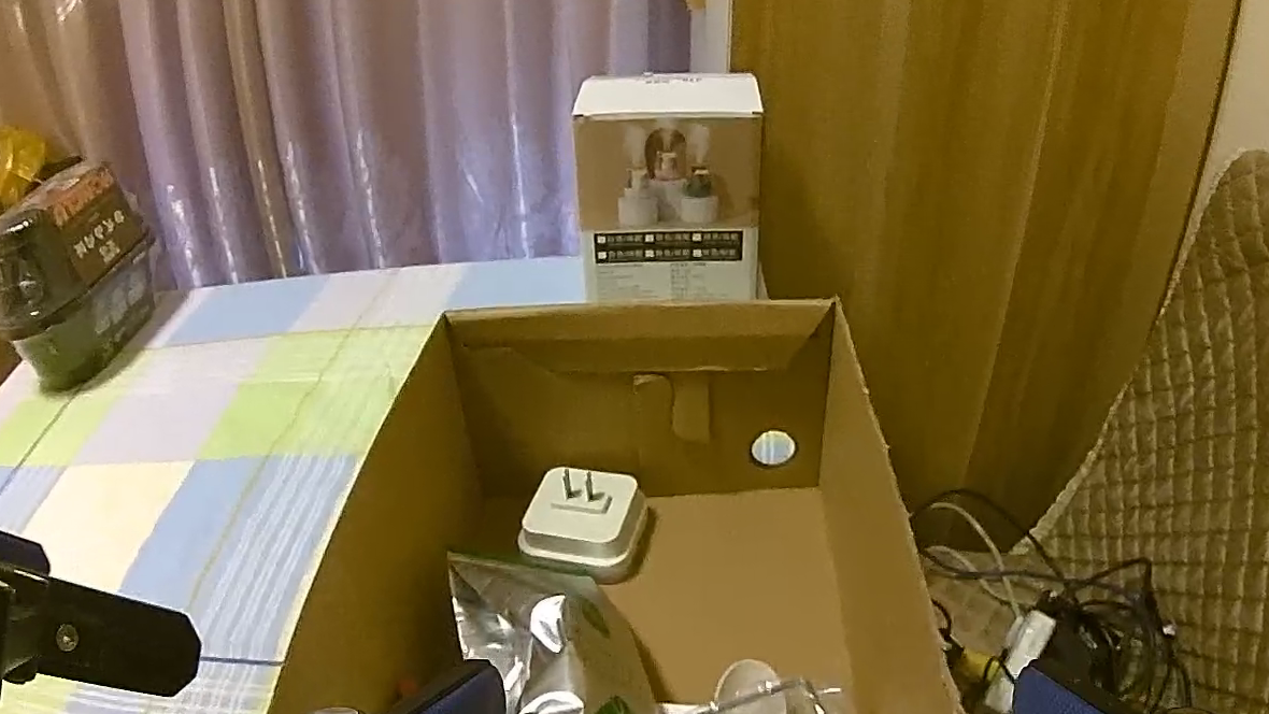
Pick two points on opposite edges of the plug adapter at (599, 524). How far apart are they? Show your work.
True size ≈ 6.9 cm
Edges: (528, 505), (646, 537)
Size in the image = sqrt((646 - 528)^2 + (537 - 505)^2) = 122 px
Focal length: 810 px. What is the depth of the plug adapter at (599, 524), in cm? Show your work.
Distance = focal length * true size / size in the image = 810 * 6.9 / 122 = 45.8 cm
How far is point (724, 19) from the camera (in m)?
0.630
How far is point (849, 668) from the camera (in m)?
0.395
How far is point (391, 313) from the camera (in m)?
0.656
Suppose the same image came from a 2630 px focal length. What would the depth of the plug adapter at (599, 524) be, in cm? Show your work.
Distance = focal length * true size / size in the image = 2630 * 6.9 / 122 = 148.7 cm
